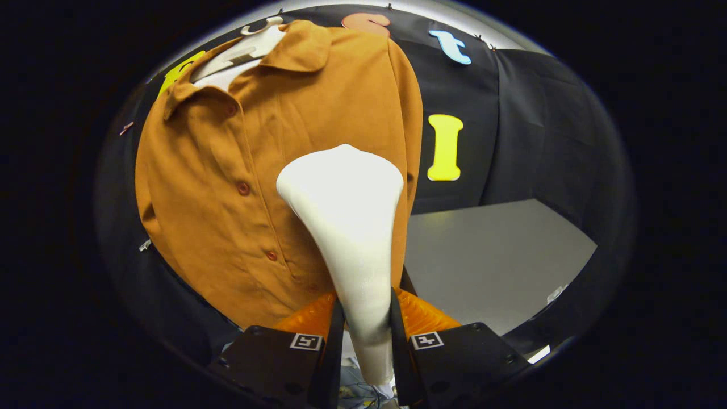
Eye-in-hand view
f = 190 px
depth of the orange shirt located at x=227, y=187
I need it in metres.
I'd estimate 0.16 metres.
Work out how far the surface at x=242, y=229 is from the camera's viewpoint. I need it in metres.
Around 0.18 metres.
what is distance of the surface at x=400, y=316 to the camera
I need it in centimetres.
It's about 9 centimetres away.
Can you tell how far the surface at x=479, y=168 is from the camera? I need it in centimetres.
Somewhere near 78 centimetres.
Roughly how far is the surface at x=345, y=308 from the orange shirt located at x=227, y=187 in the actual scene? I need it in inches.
Somewhere around 7 inches.
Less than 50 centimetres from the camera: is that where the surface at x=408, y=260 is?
Yes
